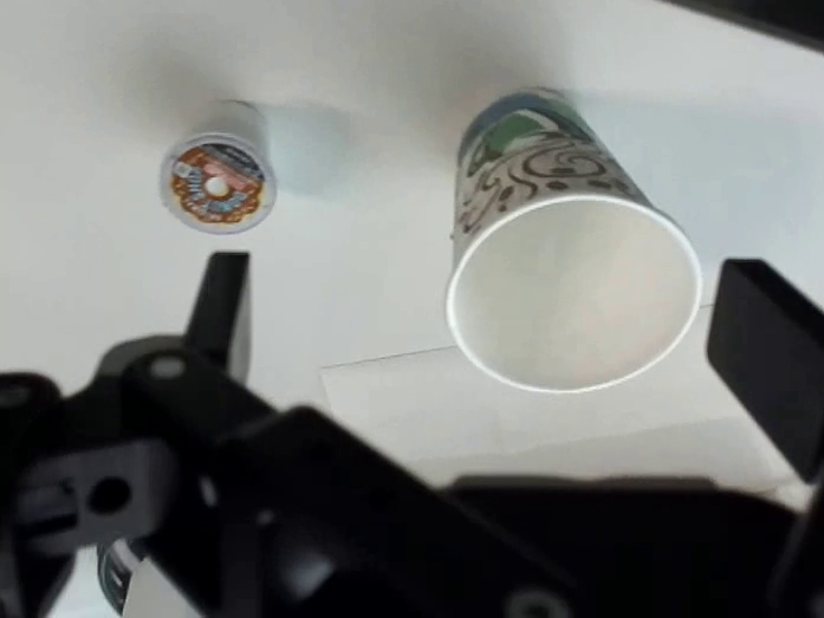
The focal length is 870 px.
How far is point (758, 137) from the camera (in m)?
0.39
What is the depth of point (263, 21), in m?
0.38
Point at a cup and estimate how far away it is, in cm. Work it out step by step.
Location: (572, 303)
Edge pixels: (455, 339), (631, 182)
Apparent size = sqrt((631 - 455)^2 + (339 - 182)^2) = 236 px
Real size ≈ 7.9 cm
Distance from the camera = focal length * real size / apparent size = 870 * 7.9 / 236 = 29.1 cm
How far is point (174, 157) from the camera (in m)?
0.36
